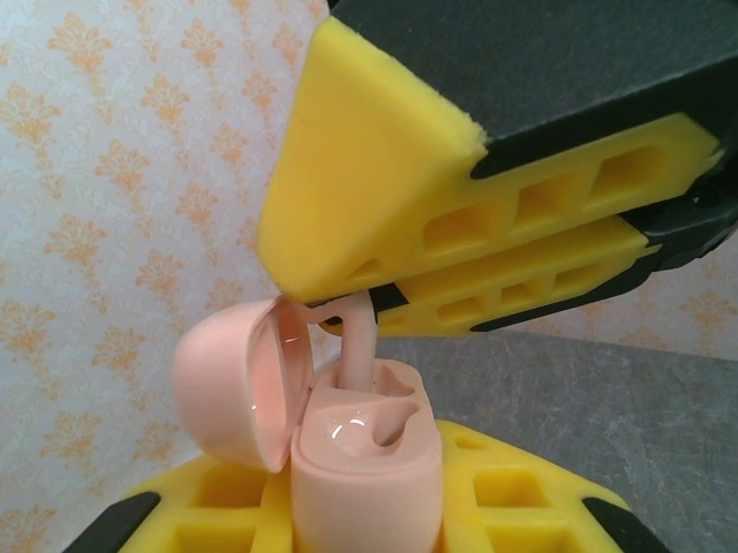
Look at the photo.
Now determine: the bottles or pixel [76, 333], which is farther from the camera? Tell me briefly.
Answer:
I can't spot any bottles.
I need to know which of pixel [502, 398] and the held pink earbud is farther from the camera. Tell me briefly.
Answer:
I'd go with pixel [502, 398].
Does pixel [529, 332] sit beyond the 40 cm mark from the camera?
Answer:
Yes.
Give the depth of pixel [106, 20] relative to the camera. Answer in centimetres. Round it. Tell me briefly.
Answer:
Around 47 cm.
